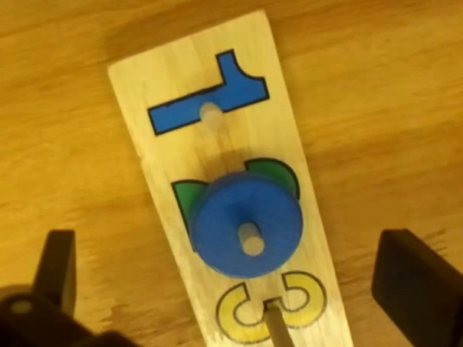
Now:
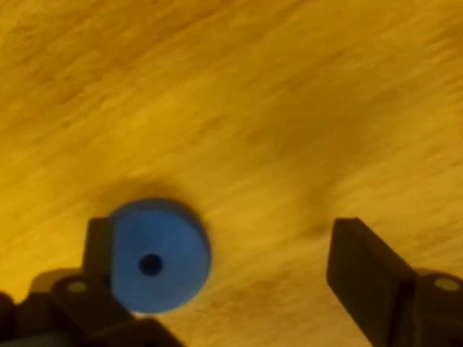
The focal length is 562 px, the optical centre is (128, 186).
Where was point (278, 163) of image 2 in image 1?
out of view
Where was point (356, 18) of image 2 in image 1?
[17, 183]
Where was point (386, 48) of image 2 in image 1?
[38, 208]
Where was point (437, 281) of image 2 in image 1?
on the gripper
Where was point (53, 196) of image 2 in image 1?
out of view
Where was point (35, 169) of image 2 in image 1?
out of view
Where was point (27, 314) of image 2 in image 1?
on the gripper
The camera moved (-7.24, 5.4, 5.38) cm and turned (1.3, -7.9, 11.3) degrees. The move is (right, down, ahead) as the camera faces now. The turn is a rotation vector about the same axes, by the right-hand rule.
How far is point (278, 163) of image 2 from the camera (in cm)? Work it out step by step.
Match in image 1: out of view, so can't triangulate
Depth by eye ≈ 16.8 cm
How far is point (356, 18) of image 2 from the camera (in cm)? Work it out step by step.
Match in image 1: (17, 183)
Lens distortion: small
With the camera's turn undone = (17, 183) rotated by (-1.3, 7.9, -11.3) degrees = (98, 210)
Parallax in x = 98 − 356 = -258 px
Pixels from centre = 98 − 128 = -30 px
Depth = (focal length × move right − pixels from centre × move ahead) / parallax = (562 × (-7.24) − (-30) × 5.38) / (-258) = (-4068.88 − (-161.4)) / (-258) = -3907.48 / (-258) = 15.1 cm
